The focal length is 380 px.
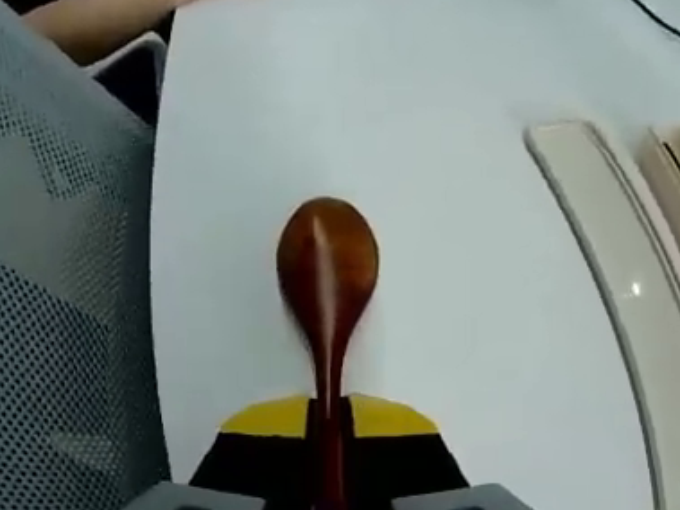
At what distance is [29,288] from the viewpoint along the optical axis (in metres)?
0.128

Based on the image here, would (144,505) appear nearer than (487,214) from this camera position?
Yes

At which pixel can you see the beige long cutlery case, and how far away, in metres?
[634,300], 0.143 metres

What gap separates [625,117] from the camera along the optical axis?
19.7cm

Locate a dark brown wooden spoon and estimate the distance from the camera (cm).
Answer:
[327, 284], 13.4 cm

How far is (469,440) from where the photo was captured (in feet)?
0.409

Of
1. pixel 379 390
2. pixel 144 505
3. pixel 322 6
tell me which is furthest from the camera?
pixel 322 6

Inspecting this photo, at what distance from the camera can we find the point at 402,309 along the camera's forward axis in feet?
0.489

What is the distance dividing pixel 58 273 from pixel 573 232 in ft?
0.829

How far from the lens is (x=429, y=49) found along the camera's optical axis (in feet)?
0.744

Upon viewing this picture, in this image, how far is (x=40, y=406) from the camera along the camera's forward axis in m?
0.115

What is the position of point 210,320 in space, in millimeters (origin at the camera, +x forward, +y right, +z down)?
(149, -53, 28)

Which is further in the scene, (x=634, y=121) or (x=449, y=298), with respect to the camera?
(x=634, y=121)

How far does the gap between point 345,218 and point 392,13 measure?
0.681 feet

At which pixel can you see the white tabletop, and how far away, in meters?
(445, 130), 0.191 meters

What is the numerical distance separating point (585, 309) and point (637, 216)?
0.242 ft

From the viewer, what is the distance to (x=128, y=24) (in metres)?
0.274

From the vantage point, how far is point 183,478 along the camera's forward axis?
119 mm

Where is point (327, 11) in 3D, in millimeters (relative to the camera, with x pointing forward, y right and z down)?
(254, -8, -191)

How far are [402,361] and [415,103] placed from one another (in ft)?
0.467
